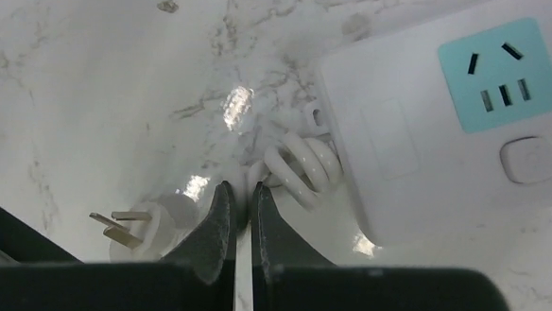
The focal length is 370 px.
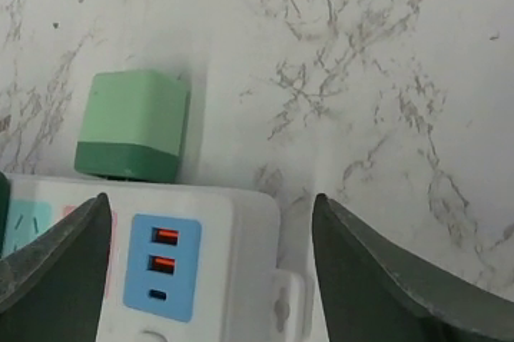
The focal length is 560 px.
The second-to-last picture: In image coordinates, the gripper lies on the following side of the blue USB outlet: left.
